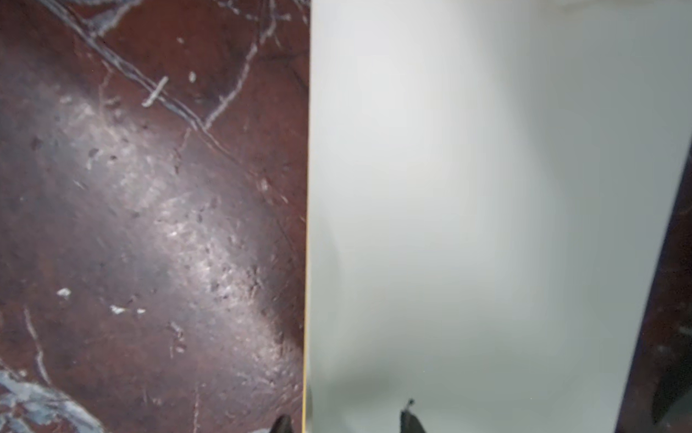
[request] Let me know the depth of the point at (306, 3).
[reply] 9.0 cm
[request] How far off is the point at (479, 102) from whoever took this picture?
[reply] 9.2 cm
[request] How far back from the lens is the point at (276, 197)?
[reply] 10.2 cm
[request] Work out which of the point at (190, 34) and the point at (195, 396) is closer to the camera.
[reply] the point at (190, 34)
[request] What's the depth to the point at (214, 115)?
[reply] 9.6 cm
[request] Please estimate how far the point at (190, 34) lies from the point at (288, 289).
[reply] 6.7 cm
